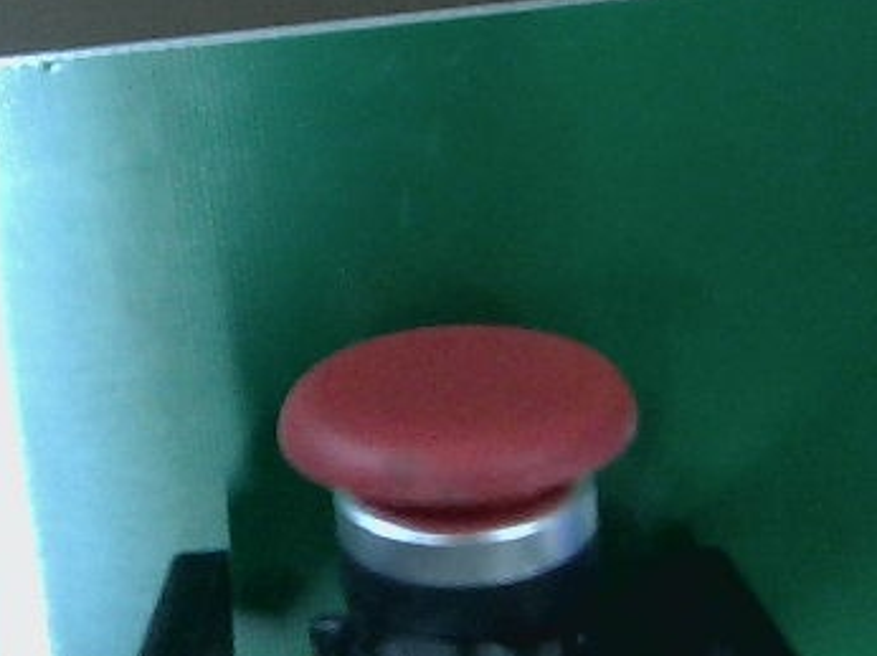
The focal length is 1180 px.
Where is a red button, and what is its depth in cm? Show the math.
Location: (447, 426)
Edge pixels: (280, 428), (634, 428)
Size in pixels = 634 − 280 = 354 px
Real size ≈ 4.1 cm
Depth = focal length × real size ÷ size in pixels = 1180 × 4.1 ÷ 354 = 13.7 cm
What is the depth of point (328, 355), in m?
0.155
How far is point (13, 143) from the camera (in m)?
0.154
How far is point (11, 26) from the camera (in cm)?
22.2
